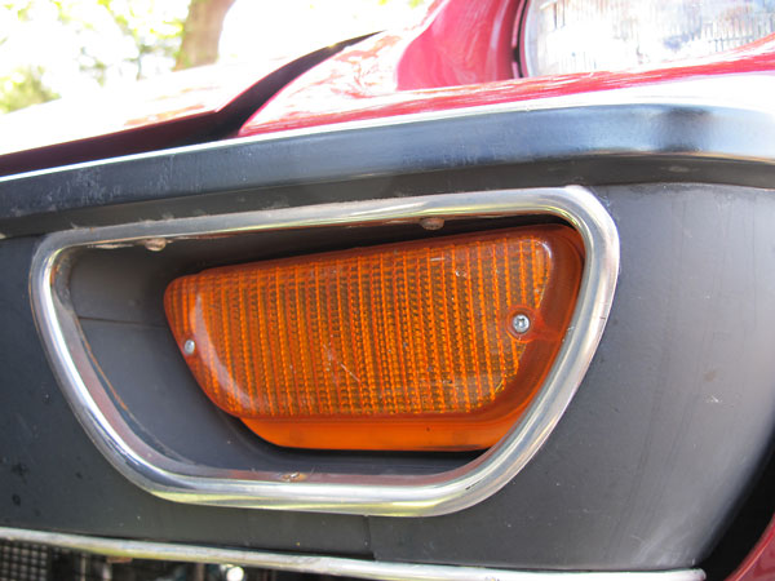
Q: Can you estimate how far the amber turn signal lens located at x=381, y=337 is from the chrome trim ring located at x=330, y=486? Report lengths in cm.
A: 5.9 centimeters
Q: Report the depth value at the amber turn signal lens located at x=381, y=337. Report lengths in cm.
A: 40.8 centimeters
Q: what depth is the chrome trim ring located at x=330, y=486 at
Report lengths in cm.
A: 39.8 centimeters
